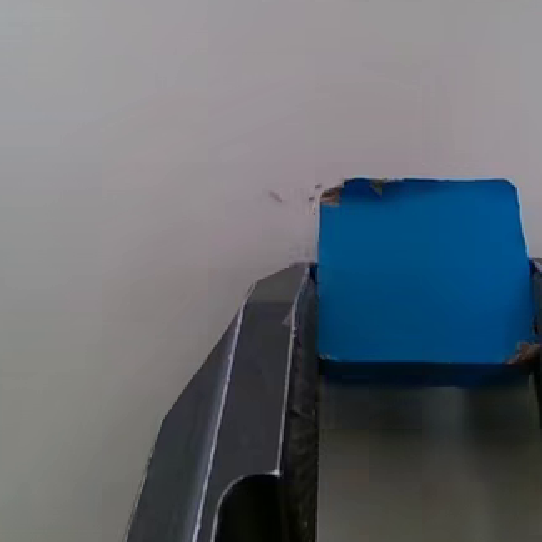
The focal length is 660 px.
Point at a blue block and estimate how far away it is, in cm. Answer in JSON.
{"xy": [424, 269], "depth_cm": 9.6}
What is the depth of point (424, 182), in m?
0.103
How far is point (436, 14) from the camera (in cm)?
14.0
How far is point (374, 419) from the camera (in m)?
0.091
